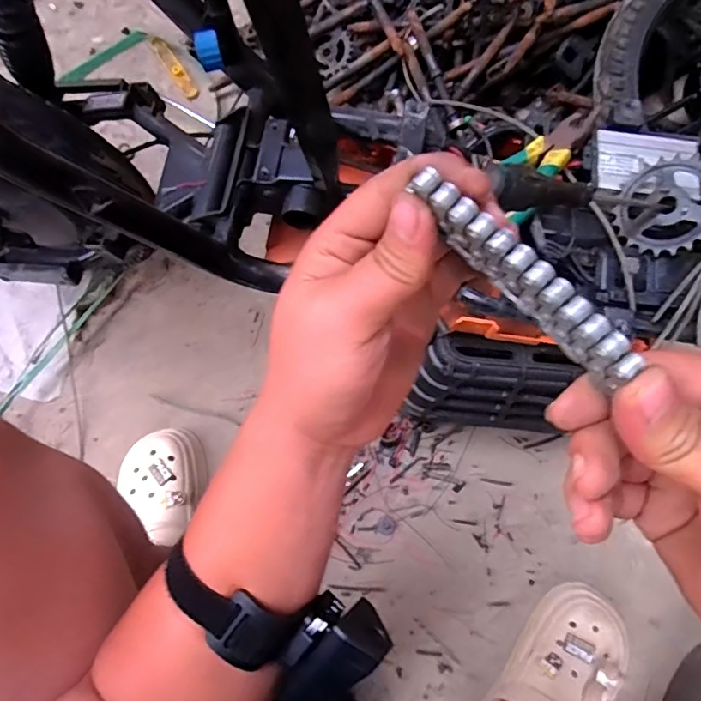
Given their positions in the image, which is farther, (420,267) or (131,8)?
(131,8)

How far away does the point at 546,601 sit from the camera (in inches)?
26.35

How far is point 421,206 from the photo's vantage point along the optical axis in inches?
7.63

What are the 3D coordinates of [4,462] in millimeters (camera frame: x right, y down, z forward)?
(-200, 64, 301)

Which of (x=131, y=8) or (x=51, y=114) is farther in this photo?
(x=131, y=8)

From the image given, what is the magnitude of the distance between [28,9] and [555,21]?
72.5 cm

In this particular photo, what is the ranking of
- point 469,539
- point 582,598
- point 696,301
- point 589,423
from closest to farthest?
point 589,423 → point 696,301 → point 582,598 → point 469,539

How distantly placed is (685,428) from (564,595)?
1.902ft

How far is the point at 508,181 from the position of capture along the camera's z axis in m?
0.360

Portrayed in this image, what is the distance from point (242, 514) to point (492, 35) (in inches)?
34.38

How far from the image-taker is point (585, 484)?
18.5cm

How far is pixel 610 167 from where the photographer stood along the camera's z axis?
51.5cm

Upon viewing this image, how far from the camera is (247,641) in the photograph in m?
0.261

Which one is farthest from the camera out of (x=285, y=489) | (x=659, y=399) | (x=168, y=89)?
(x=168, y=89)

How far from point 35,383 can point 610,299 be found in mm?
772

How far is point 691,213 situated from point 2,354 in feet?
3.003

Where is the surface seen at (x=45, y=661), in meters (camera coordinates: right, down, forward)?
(-0.165, 0.169, 0.280)

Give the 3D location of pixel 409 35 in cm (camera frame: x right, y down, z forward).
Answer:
(9.3, -49.7, 84.8)

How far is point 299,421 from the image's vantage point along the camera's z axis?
0.232m

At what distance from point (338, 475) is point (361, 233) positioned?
11.7cm

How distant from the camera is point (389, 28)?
33.81 inches

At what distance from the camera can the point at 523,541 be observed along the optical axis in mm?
713

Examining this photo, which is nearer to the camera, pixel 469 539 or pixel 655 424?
pixel 655 424
